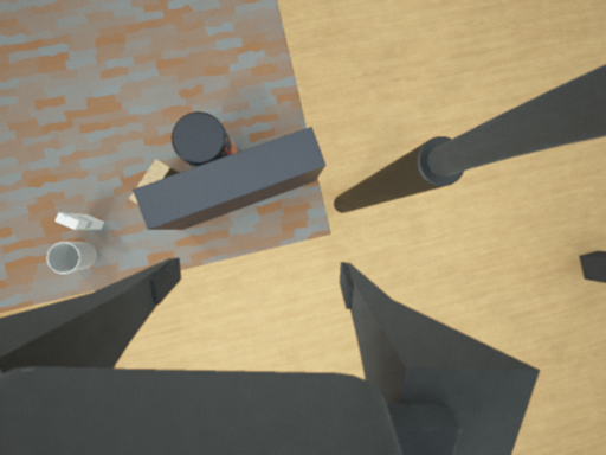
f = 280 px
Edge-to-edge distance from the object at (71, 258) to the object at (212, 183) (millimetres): 145
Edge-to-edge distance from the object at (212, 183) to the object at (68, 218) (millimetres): 117
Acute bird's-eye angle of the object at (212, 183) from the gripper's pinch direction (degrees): 22
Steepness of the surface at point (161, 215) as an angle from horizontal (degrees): 0
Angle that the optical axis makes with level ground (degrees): 86
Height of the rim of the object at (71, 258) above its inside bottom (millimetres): 35
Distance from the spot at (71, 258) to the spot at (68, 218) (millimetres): 89
